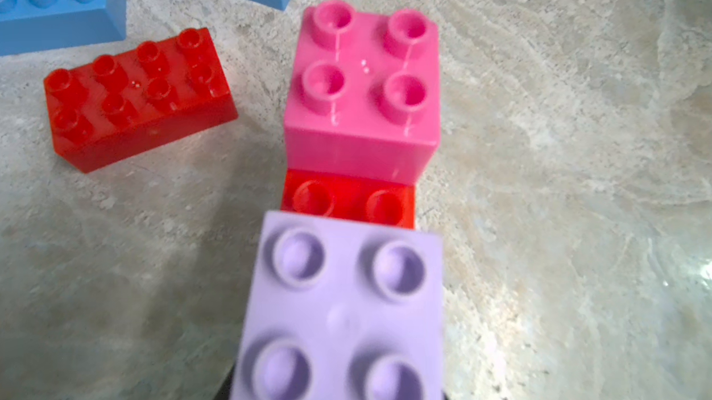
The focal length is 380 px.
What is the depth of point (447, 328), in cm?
13.1
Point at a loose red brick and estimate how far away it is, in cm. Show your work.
Pixel: (137, 99)
Edge pixels: (51, 128), (222, 72)
Size in pixels = sqrt((222 - 51)^2 + (128 - 72)^2) = 180 px
True size ≈ 6.1 cm
Distance from the camera = focal length * true size / size in pixels = 380 * 6.1 / 180 = 12.9 cm
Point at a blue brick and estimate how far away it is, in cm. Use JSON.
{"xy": [31, 0], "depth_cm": 15.1}
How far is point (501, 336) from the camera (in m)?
0.131
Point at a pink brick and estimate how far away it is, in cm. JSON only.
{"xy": [362, 93], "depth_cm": 7.3}
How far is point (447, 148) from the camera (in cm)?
15.7
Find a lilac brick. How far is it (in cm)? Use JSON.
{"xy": [343, 330], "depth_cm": 5.7}
